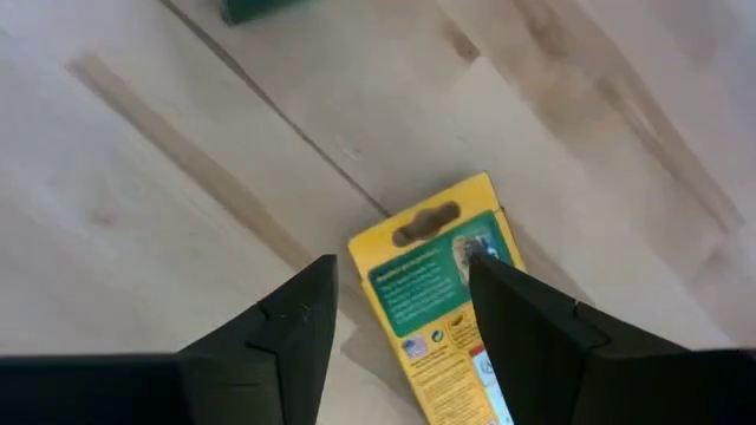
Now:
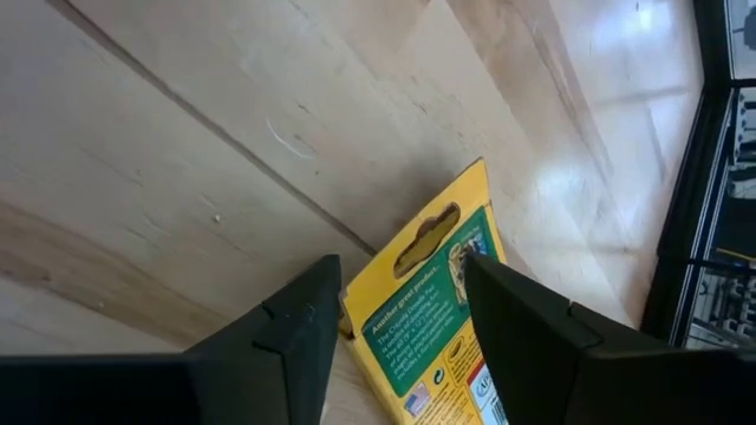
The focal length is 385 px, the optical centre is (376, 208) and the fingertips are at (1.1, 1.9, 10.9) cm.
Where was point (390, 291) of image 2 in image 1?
[390, 255]
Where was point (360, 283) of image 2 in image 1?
[364, 240]
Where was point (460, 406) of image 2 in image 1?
[460, 371]
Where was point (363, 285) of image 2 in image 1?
[366, 242]
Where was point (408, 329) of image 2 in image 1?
[409, 288]
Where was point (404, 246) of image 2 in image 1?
[400, 225]
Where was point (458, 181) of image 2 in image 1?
[458, 186]
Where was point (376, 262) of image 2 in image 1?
[375, 230]
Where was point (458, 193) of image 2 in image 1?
[459, 195]
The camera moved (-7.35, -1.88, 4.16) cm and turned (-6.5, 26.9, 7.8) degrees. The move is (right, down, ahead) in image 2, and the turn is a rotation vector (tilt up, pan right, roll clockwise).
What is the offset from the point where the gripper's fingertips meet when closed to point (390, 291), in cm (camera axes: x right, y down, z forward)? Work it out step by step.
Match in image 1: (390, 255)
Lens distortion: small
With the camera's turn undone = (390, 255) rotated by (6.5, -26.9, -7.8) degrees = (203, 224)
Parallax in x = 203 - 390 = -187 px
Pixels from centre = 203 - 376 = -173 px
Depth = (focal length × move right - pixels from centre × move ahead) / parallax = (385 × (-7.35) - (-173) × 4.16) / (-187) = (-2829.75 - (-719.68)) / (-187) = -2110.07 / (-187) = 11.3 cm
Right of the camera = (x - centre x) × depth / focal length = (390 - 376) × 11.3 / 385 = 0.4 cm
Down from the camera = (y - centre y) × depth / focal length = (291 - 208) × 11.3 / 385 = 2.4 cm
From the fingertips = (right, down, depth) - fingertips = (0.4, 2.4, 11.3) - (1.1, 1.9, 10.9) = (-0.7, 0.5, 0.4) cm
Would closing now pinch that exact spot? yes
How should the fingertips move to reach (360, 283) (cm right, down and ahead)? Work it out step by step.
Match in image 1: (364, 240)
Lens distortion: small
With the camera's turn undone = (364, 240) rotated by (6.5, -26.9, -7.8) degrees = (168, 212)
Parallax in x = 168 - 360 = -192 px
Pixels from centre = 168 - 376 = -208 px
Depth = (focal length × move right - pixels from centre × move ahead) / parallax = (385 × (-7.35) - (-208) × 4.16) / (-192) = (-2829.75 - (-865.28)) / (-192) = -1964.47 / (-192) = 10.2 cm
Right of the camera = (x - centre x) × depth / focal length = (360 - 376) × 10.2 / 385 = -0.4 cm
Down from the camera = (y - centre y) × depth / focal length = (283 - 208) × 10.2 / 385 = 2.0 cm
From the fingertips = (right, down, depth) - fingertips = (-0.4, 2.0, 10.2) - (1.1, 1.9, 10.9) = (-1.5, 0.1, -0.7) cm
Would closing now pinch that exact spot? yes
